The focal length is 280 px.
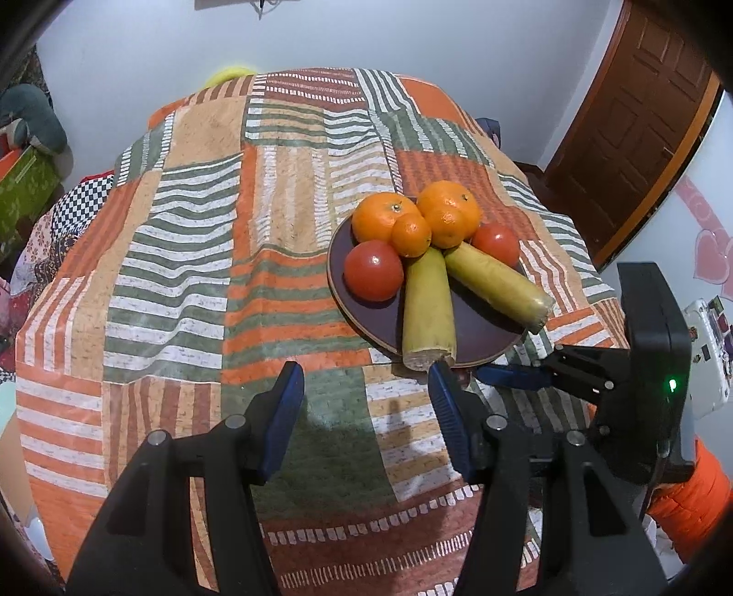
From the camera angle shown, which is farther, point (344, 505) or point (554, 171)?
point (554, 171)

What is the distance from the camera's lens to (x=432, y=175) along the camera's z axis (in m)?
0.357

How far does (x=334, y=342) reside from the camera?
0.651 feet

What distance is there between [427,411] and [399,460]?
1.63 inches

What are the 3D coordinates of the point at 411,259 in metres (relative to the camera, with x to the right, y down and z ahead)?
(0.035, -0.029, 0.223)

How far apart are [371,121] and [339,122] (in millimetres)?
50

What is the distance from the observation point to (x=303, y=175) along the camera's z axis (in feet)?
1.015

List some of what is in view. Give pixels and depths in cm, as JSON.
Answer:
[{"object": "patchwork tablecloth", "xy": [183, 257], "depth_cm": 23.7}, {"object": "dark plate", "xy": [476, 330], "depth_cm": 22.2}]

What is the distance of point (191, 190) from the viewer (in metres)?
0.277

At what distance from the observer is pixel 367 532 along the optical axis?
0.418 feet

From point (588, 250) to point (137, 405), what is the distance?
2.262 m

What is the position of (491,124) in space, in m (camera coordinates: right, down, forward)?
(0.624, -0.862, 1.127)

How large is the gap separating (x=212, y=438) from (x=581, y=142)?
2278 mm

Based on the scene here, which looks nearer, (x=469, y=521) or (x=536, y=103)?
(x=469, y=521)

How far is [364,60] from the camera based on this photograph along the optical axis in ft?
2.939

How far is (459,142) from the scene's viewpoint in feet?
1.315

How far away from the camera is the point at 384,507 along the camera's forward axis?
13.8cm

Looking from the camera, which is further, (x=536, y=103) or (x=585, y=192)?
(x=585, y=192)
